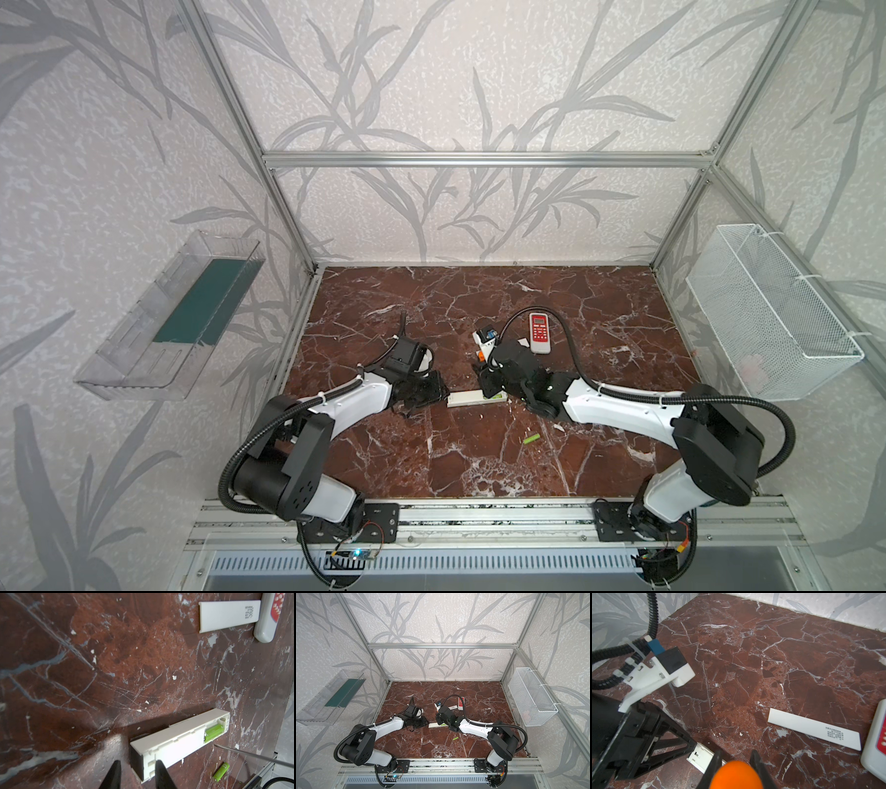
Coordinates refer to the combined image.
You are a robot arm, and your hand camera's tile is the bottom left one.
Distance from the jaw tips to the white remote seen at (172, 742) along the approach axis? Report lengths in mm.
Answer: 28 mm ahead.
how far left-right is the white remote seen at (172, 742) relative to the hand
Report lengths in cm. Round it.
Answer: Around 3 cm to the right.
